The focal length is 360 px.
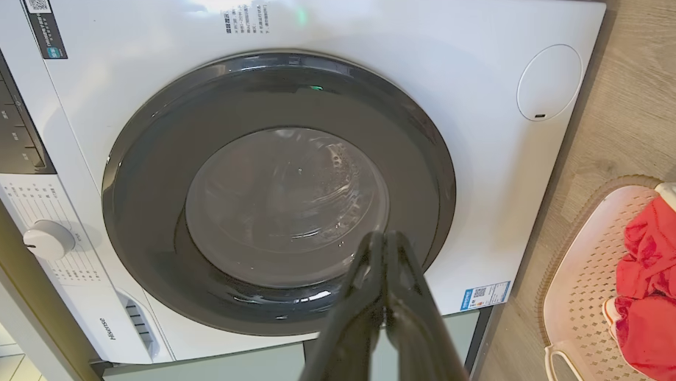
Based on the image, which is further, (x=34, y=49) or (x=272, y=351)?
(x=272, y=351)

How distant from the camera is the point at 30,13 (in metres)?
0.403

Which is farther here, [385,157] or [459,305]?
[459,305]

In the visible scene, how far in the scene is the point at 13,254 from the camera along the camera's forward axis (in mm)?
542

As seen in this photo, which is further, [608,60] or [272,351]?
[272,351]

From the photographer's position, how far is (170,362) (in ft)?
2.353

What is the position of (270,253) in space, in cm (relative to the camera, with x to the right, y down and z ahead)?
(-11.1, 10.4, 62.1)

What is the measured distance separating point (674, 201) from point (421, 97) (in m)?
0.311

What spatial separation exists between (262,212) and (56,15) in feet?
1.105

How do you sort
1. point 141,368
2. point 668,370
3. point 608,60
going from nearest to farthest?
point 668,370 < point 608,60 < point 141,368

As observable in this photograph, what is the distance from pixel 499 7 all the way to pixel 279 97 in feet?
1.007

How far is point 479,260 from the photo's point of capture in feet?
2.260

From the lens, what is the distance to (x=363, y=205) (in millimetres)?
593

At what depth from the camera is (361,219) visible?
0.608m

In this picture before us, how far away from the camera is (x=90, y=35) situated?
417 mm

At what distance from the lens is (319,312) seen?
65.2 centimetres

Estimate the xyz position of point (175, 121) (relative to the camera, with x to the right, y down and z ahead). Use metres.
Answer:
(-0.189, -0.081, 0.443)

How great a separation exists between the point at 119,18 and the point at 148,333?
1.651 ft

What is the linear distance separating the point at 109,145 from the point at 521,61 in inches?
21.93

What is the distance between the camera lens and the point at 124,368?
0.708m

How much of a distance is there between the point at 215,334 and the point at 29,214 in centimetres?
34.1

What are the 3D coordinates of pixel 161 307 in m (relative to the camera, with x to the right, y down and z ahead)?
(-0.288, 0.192, 0.630)

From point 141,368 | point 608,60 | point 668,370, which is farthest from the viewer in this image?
point 141,368
